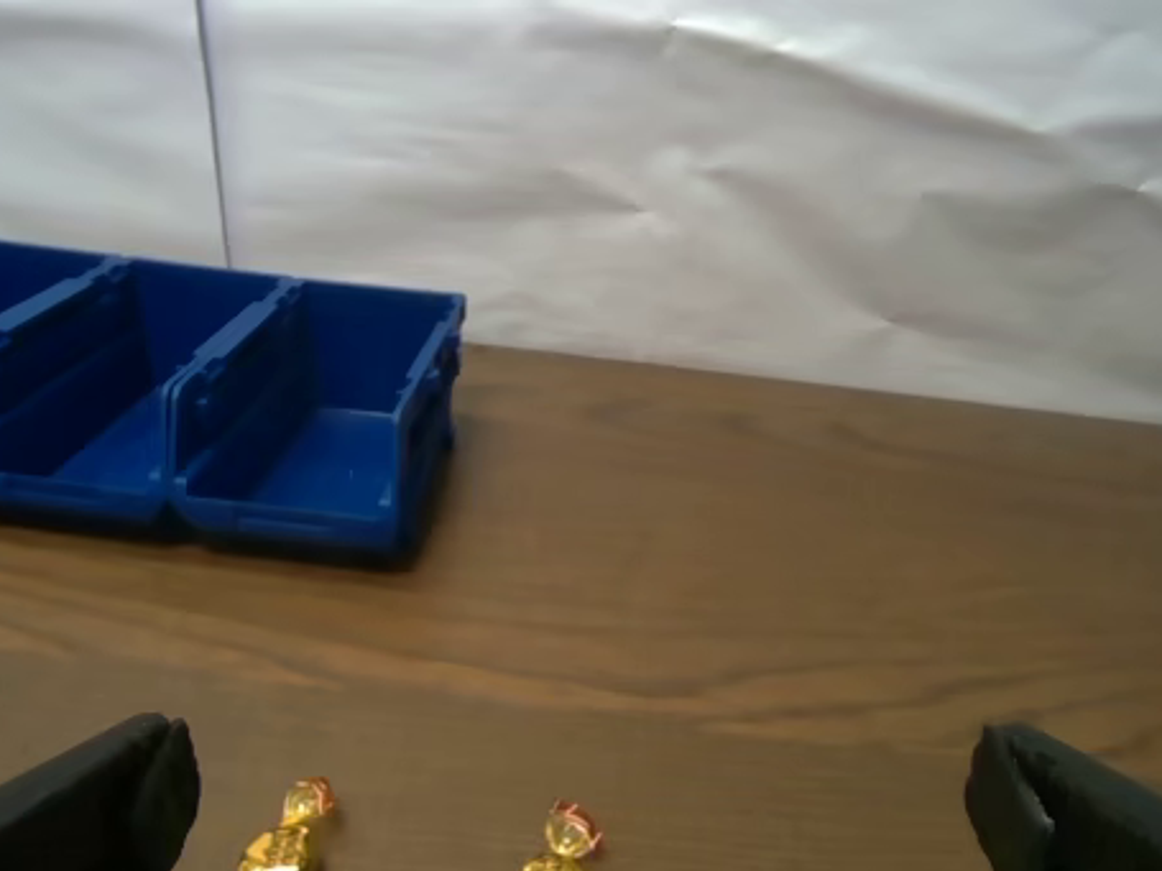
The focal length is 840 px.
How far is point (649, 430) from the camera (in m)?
0.534
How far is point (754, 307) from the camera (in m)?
0.599
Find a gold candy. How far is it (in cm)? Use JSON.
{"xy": [279, 867], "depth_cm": 24.5}
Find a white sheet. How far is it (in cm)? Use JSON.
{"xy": [1017, 203], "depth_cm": 55.2}
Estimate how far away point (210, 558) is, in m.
0.381
